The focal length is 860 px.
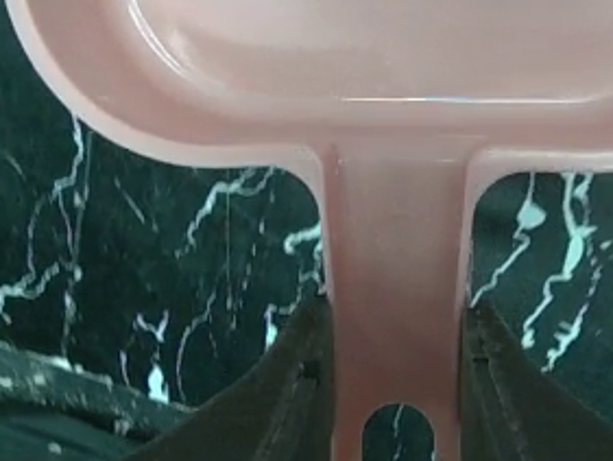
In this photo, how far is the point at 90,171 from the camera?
263 mm

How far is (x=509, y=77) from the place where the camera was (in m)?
0.159

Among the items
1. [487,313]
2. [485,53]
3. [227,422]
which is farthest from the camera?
[485,53]

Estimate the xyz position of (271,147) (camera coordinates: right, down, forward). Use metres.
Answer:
(-0.005, -0.014, 0.144)

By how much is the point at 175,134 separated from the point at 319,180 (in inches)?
1.08

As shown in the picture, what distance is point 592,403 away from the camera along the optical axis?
24.3 cm

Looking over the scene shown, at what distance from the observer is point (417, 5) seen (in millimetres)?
161

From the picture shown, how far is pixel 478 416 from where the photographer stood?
104mm

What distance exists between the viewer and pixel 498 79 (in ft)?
0.525

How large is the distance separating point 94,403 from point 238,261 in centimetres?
8.5

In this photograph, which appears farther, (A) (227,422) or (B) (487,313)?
(B) (487,313)

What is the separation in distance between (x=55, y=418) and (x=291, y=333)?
0.212 meters

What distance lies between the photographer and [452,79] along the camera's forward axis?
0.162 metres

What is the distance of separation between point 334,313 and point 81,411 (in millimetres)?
194

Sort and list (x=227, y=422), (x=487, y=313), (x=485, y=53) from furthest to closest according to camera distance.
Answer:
(x=485, y=53)
(x=487, y=313)
(x=227, y=422)

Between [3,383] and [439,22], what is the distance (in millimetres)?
224

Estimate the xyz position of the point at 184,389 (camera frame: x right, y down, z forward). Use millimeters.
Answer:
(-39, 52, 285)

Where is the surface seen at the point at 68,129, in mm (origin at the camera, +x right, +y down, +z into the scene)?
(-69, -30, 259)

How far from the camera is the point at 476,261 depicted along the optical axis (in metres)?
0.237

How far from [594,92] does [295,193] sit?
10.6 cm

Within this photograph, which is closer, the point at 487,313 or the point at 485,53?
the point at 487,313

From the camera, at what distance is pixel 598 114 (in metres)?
0.151
